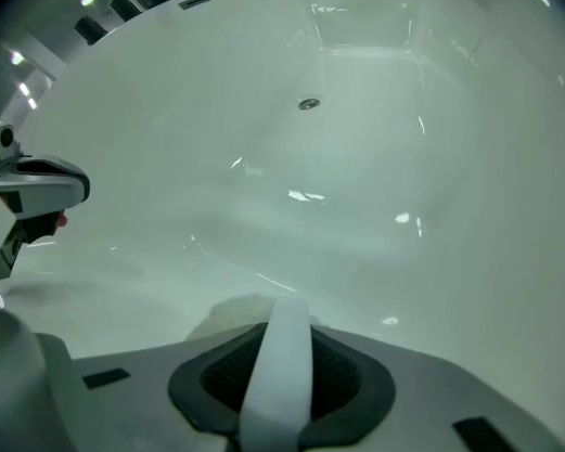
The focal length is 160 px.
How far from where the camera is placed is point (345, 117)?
0.377m

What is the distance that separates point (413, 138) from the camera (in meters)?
0.281

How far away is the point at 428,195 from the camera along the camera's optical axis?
8.91 inches

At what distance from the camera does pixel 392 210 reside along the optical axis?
24.7cm

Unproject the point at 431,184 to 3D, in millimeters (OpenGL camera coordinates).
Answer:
(262, 81, -231)

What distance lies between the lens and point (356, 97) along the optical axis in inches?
15.65

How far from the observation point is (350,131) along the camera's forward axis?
1.153ft

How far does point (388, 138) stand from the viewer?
0.306m

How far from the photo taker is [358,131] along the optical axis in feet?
1.126

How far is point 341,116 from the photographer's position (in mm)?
385
